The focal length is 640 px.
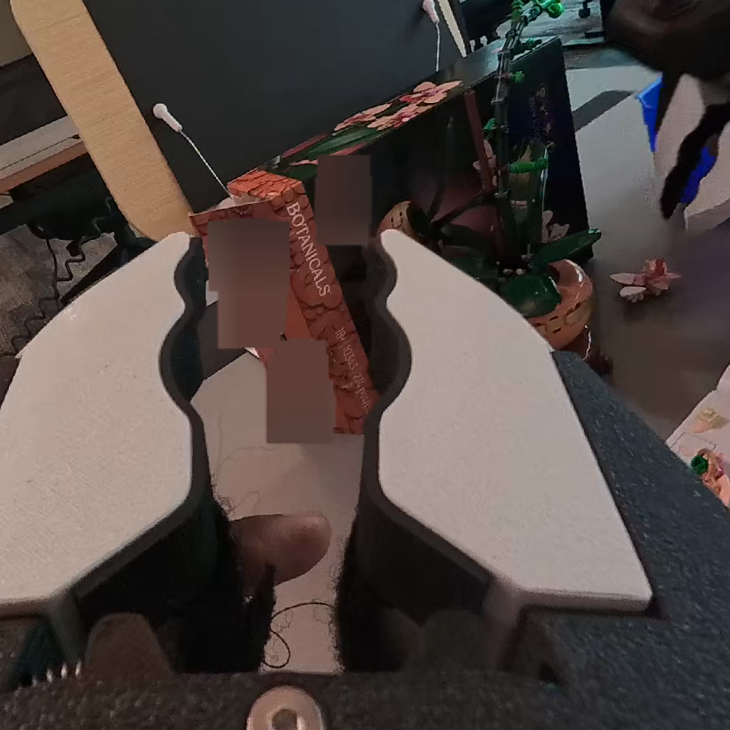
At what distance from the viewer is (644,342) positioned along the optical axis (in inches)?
18.62

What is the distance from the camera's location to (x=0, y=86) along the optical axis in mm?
2166

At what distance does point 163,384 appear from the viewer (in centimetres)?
8.7

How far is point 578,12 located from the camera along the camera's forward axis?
382.2cm

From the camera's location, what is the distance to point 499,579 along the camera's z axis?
0.069 metres

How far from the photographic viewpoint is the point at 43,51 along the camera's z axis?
1.273 feet

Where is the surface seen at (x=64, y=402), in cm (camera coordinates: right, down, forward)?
(-4.1, 0.4, 8.2)

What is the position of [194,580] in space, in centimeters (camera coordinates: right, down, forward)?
(-2.1, 2.5, 7.8)

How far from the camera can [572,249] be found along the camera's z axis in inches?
15.78

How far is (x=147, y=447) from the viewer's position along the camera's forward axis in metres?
0.078

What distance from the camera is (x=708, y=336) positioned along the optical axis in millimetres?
460

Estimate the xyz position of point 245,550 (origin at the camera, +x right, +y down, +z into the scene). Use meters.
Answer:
(-0.076, 0.106, 0.394)
